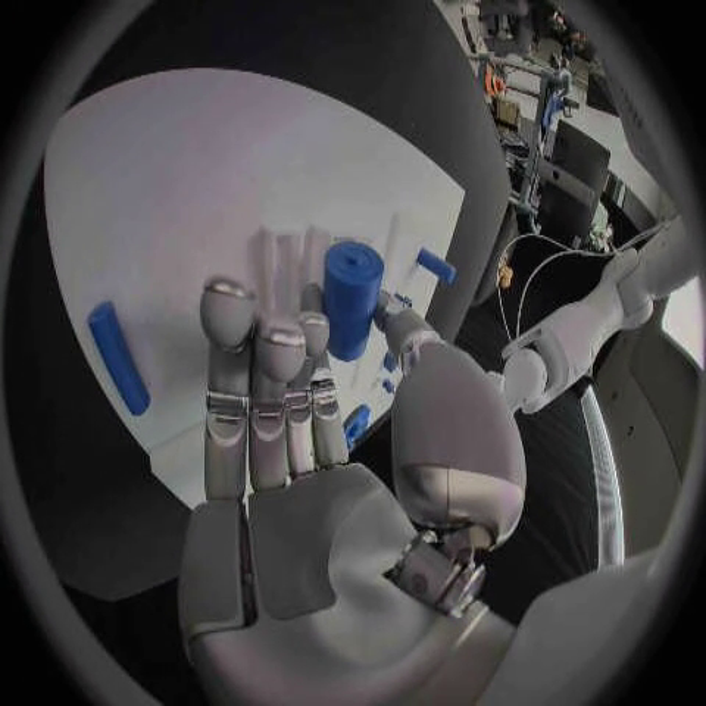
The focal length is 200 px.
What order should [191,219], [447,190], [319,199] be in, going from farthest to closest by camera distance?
[447,190] > [319,199] > [191,219]

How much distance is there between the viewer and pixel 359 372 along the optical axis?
249 millimetres

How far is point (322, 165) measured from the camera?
96mm

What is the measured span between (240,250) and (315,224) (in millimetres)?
48

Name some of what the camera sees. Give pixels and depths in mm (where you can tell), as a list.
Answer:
- small blue peg [436,266]: 186 mm
- blue cylinder [353,293]
- blue rod [119,358]

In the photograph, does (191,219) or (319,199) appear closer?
(191,219)

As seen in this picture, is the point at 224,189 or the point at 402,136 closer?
the point at 224,189

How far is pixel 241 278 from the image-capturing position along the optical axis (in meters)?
0.100

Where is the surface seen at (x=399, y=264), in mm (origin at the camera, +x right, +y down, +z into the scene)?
(53, -71, 188)

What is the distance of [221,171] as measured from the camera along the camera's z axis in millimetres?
66

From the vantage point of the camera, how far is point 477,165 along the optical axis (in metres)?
0.213

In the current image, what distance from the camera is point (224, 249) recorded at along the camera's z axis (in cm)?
8.6

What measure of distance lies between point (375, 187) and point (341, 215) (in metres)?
0.035

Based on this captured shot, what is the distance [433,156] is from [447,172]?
0.144ft

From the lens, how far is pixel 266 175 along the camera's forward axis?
8.1 centimetres

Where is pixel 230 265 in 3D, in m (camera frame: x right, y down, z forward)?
(-0.063, -0.038, 0.092)

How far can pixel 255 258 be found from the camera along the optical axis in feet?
0.326

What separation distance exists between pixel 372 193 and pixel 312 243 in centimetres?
5.7
